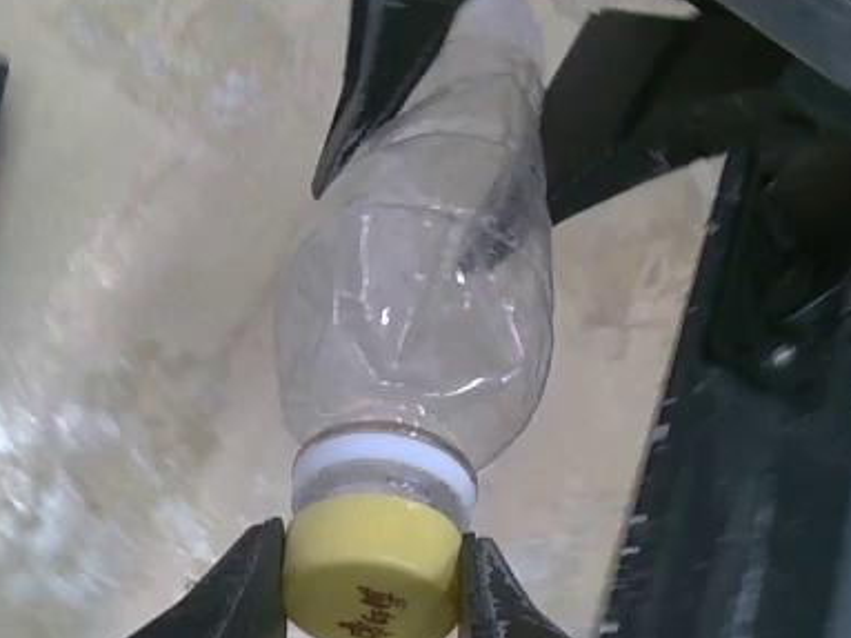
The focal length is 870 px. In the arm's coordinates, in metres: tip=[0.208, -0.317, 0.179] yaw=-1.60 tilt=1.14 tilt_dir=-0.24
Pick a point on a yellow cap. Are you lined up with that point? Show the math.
Yellow cap: pixel (372, 561)
Where the gripper would land if it went straight down: (370, 545)
Offset right in the picture ≈ -0.007 m
Offset up in the picture ≈ -0.004 m
Picture right, in the arm's axes = (cos(yaw), sin(yaw)) = (cos(-1.60), sin(-1.60)) = (-0.029, -1.000)
Picture up, in the arm's axes = (-sin(yaw), cos(yaw)) = (1.000, -0.029)
Move = offset right × picture right + offset up × picture up = -0.007 × (-0.029, -1.000) + (-0.004) × (1.000, -0.029) = (-0.004, 0.007) m
Goal = tip + move = (0.208, -0.317) + (-0.004, 0.007) = (0.204, -0.310) m
Distance to move = √((-0.004)² + 0.007²) = 0.008 m
Lined up (within 0.02 m)? 0.008 < 0.02, so yes
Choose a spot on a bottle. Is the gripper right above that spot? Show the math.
Bottle: pixel (416, 290)
Where the gripper would land if it went straight down: (370, 545)
Offset right in the picture ≈ 0.005 m
Offset up in the picture ≈ 0.044 m
Picture right, in the arm's axes = (cos(yaw), sin(yaw)) = (cos(-1.60), sin(-1.60)) = (-0.029, -1.000)
Picture up, in the arm's axes = (-sin(yaw), cos(yaw)) = (1.000, -0.029)
Move = offset right × picture right + offset up × picture up = 0.005 × (-0.029, -1.000) + 0.044 × (1.000, -0.029) = (0.044, -0.006) m
Goal = tip + move = (0.208, -0.317) + (0.044, -0.006) = (0.252, -0.323) m
Distance to move = √(0.044² + (-0.006)²) = 0.044 m
Lined up (within 0.02 m)? 0.044 ≥ 0.02, so no
